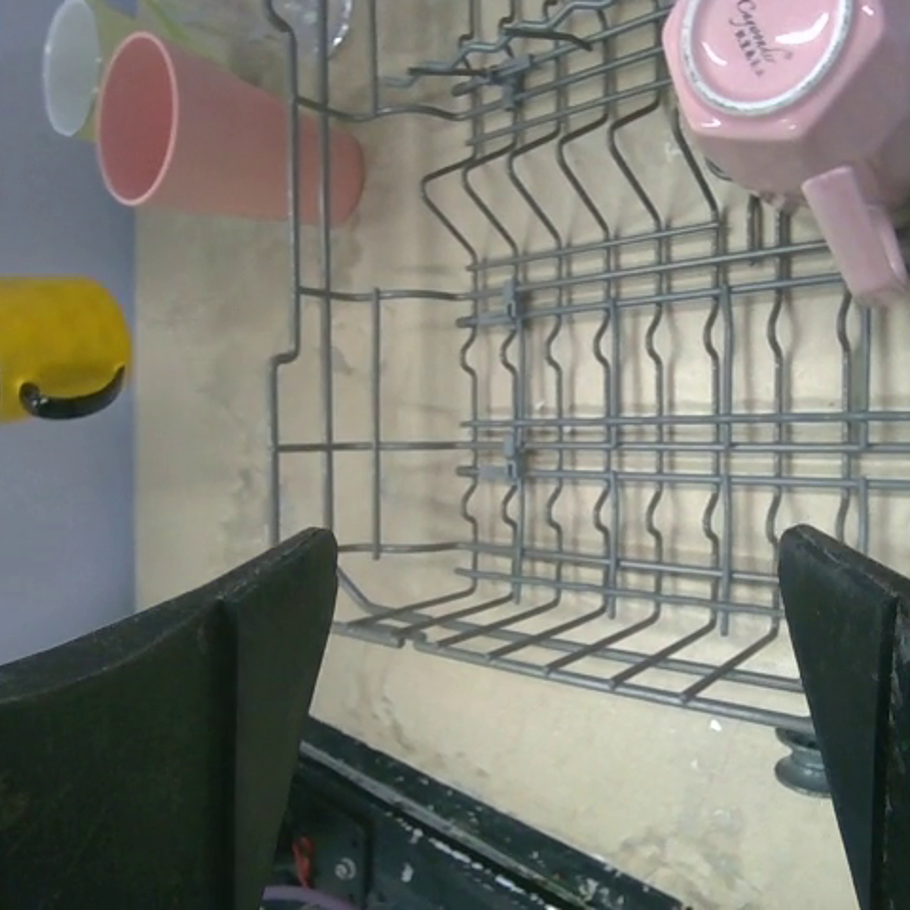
<question>Determine the left-right offset of the pink cup at (194,141) from the fingertips.
a. left by 18.6 cm
b. right by 18.6 cm</question>
<answer>a</answer>
<question>How far forward must the end effector still travel before its fingertips come level with the pink cup at (194,141)?
a. 28.3 cm
b. 13.2 cm</question>
<answer>a</answer>
<question>left/right distance from the fingertips to the pink mug at (821,103)
a. right by 7.1 cm
b. left by 7.1 cm</question>
<answer>a</answer>
<question>Is the dish rack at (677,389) right of the gripper or left of it?
a. left
b. right</question>
<answer>b</answer>
<question>Estimate how far the orange-yellow mug at (33,345) sits to the left or right of the gripper tips.
a. right by 30.7 cm
b. left by 30.7 cm</question>
<answer>b</answer>
<question>how far do I still have to push forward to be even with the pink mug at (821,103)
a. 11.9 cm
b. 17.7 cm</question>
<answer>a</answer>
